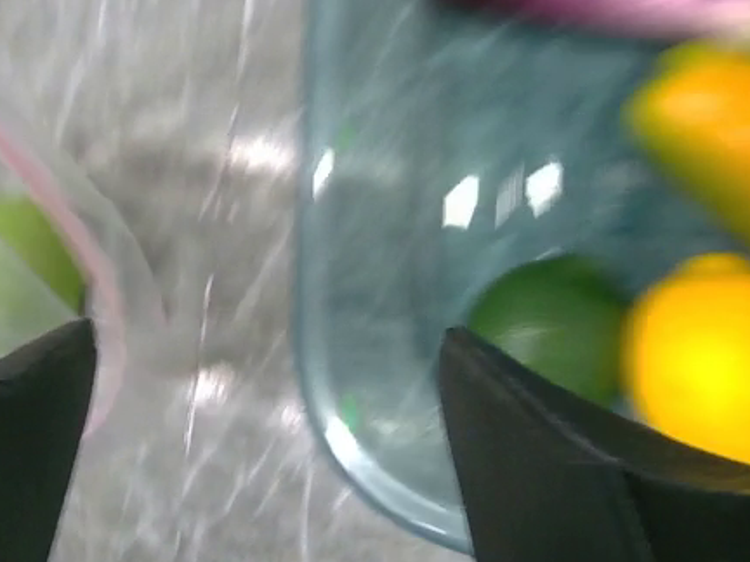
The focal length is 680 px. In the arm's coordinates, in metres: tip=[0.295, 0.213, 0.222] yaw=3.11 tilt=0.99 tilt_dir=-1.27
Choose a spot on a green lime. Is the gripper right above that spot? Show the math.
Green lime: at (556, 313)
Going straight down, the gripper lands at: (469, 306)
Offset right in the picture ≈ 0.046 m
Offset up in the picture ≈ 0.000 m
Picture right, in the arm's axes = (cos(yaw), sin(yaw)) = (cos(3.11), sin(3.11)) = (-1.000, 0.032)
Picture up, in the arm's axes = (-sin(yaw), cos(yaw)) = (-0.032, -1.000)
Move = offset right × picture right + offset up × picture up = 0.046 × (-1.000, 0.032) + 0.000 × (-0.032, -1.000) = (-0.046, 0.001) m
Target = tip + move = (0.295, 0.213) + (-0.046, 0.001) = (0.249, 0.214) m
Length of the move = √((-0.046)² + 0.001²) = 0.046 m
Lined up (within 0.02 m)? 0.046 ≥ 0.02, so no
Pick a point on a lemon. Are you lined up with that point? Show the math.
Lemon: at (726, 339)
Going straight down, the gripper lands at: (469, 306)
Offset right in the picture ≈ 0.104 m
Offset up in the picture ≈ -0.008 m
Picture right, in the arm's axes = (cos(yaw), sin(yaw)) = (cos(3.11), sin(3.11)) = (-1.000, 0.032)
Picture up, in the arm's axes = (-sin(yaw), cos(yaw)) = (-0.032, -1.000)
Move = offset right × picture right + offset up × picture up = 0.104 × (-1.000, 0.032) + (-0.008) × (-0.032, -1.000) = (-0.104, 0.011) m
Target = tip + move = (0.295, 0.213) + (-0.104, 0.011) = (0.191, 0.224) m
Length of the move = √((-0.104)² + 0.011²) = 0.105 m
Lined up (within 0.02 m)? 0.105 ≥ 0.02, so no
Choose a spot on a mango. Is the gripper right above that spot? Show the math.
Mango: at (730, 122)
Going straight down, the gripper lands at: (469, 306)
Offset right in the picture ≈ 0.105 m
Offset up in the picture ≈ 0.069 m
Picture right, in the arm's axes = (cos(yaw), sin(yaw)) = (cos(3.11), sin(3.11)) = (-1.000, 0.032)
Picture up, in the arm's axes = (-sin(yaw), cos(yaw)) = (-0.032, -1.000)
Move = offset right × picture right + offset up × picture up = 0.105 × (-1.000, 0.032) + 0.069 × (-0.032, -1.000) = (-0.107, -0.066) m
Target = tip + move = (0.295, 0.213) + (-0.107, -0.066) = (0.188, 0.147) m
Length of the move = √((-0.107)² + (-0.066)²) = 0.126 m
Lined up (within 0.02 m)? 0.126 ≥ 0.02, so no
